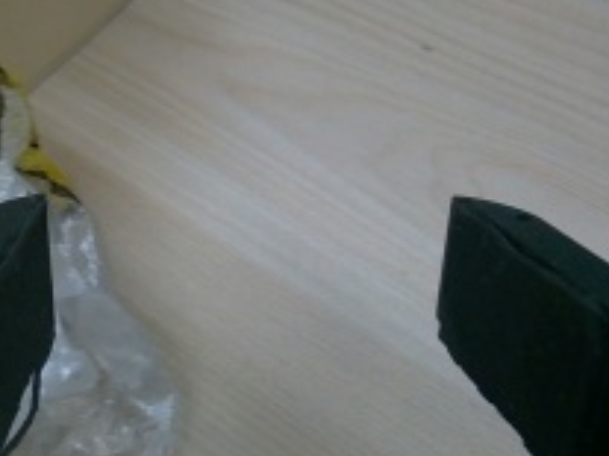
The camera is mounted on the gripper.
measured depth of the spot at (445, 357):
19.2 cm
measured depth of the spot at (154, 430):
16.6 cm
measured depth of the spot at (304, 269):
20.0 cm
measured depth of the spot at (98, 142):
21.5 cm
measured depth of the spot at (407, 430):
18.1 cm
